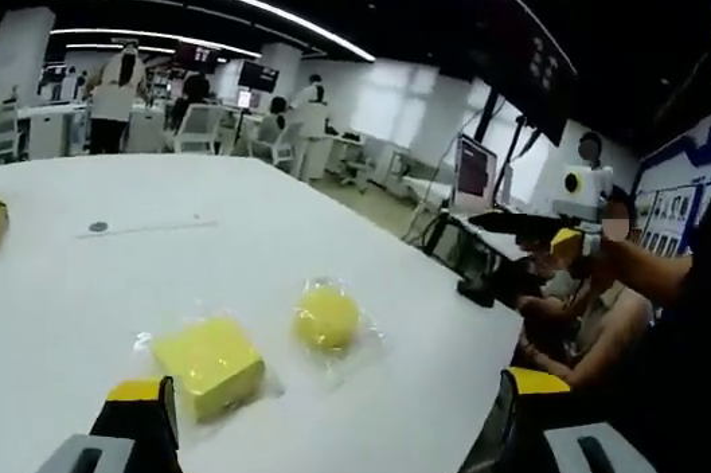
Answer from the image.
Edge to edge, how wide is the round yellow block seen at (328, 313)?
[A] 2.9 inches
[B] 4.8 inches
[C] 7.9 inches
A
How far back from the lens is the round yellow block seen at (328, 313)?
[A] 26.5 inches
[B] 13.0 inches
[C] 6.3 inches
B
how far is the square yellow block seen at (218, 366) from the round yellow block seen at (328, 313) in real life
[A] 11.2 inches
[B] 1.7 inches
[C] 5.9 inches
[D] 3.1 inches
C
